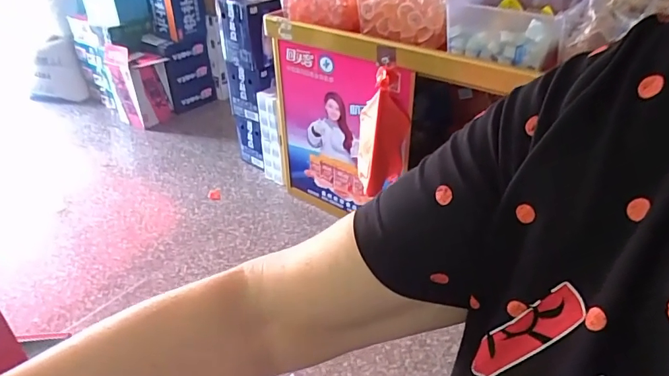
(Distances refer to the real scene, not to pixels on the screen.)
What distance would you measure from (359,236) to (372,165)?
128.6 cm

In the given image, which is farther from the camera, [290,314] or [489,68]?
[489,68]

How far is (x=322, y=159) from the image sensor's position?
74.03 inches

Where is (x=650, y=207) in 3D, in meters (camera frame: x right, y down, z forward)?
(0.127, 0.008, 0.188)

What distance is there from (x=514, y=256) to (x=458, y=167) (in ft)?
0.17

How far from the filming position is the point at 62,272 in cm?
169.5

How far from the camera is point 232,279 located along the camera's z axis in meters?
0.31

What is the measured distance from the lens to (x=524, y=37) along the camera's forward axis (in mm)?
1199

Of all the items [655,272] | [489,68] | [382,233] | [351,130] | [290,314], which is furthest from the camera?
[351,130]

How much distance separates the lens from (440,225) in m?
0.24

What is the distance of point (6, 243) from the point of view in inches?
75.25

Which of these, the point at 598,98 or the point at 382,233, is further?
the point at 382,233

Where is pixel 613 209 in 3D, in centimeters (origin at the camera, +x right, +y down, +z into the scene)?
(11.8, 0.9, 19.8)

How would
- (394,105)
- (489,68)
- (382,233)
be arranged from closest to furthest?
(382,233) → (489,68) → (394,105)

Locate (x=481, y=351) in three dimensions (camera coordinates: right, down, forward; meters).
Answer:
(0.078, 0.087, 0.249)

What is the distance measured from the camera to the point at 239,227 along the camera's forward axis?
6.264 feet

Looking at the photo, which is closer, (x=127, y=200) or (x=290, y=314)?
(x=290, y=314)

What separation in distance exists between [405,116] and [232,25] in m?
0.98

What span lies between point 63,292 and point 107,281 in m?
0.14

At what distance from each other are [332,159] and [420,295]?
1543 mm

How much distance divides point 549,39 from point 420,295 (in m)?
1.14

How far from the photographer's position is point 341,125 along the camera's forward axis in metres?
1.65

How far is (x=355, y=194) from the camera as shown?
1813 millimetres
